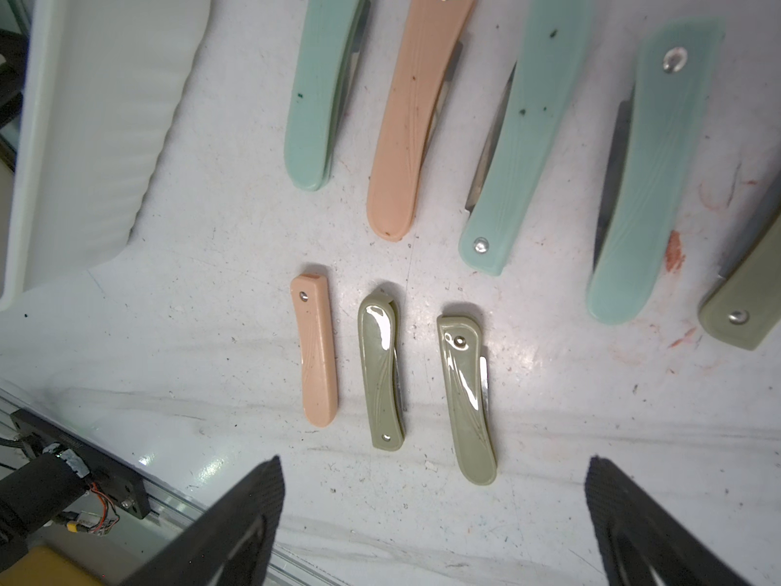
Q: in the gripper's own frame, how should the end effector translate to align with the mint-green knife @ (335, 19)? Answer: 3.8 centimetres left, 11.9 centimetres up.
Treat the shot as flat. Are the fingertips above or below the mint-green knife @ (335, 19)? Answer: Below.
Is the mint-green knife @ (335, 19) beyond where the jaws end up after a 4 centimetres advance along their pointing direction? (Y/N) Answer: Y.
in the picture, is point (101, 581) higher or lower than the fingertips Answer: Lower.
